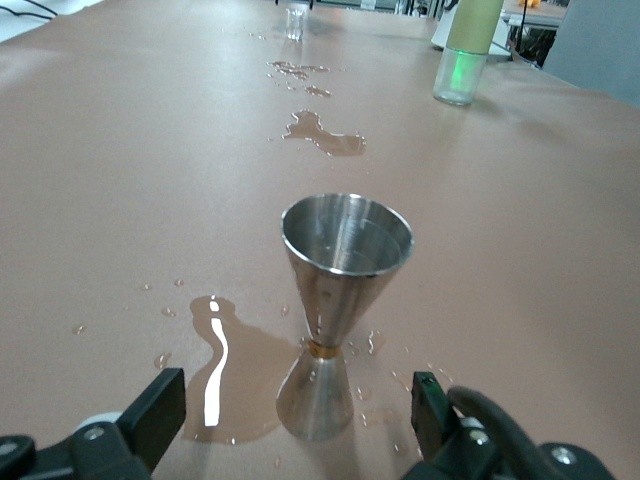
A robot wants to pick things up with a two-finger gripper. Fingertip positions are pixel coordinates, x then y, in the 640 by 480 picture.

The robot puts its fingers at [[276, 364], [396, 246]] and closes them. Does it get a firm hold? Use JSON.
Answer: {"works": true}

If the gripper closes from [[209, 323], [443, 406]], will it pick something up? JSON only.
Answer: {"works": false, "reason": "slips"}

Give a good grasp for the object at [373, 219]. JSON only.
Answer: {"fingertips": [[250, 271], [425, 303]]}

